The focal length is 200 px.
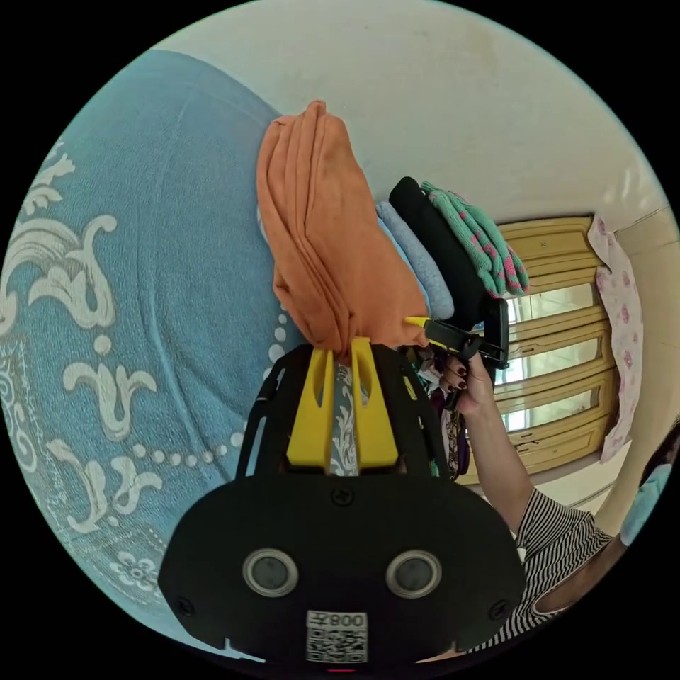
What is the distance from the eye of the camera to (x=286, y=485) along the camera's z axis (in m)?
0.048

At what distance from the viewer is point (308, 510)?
0.043 metres
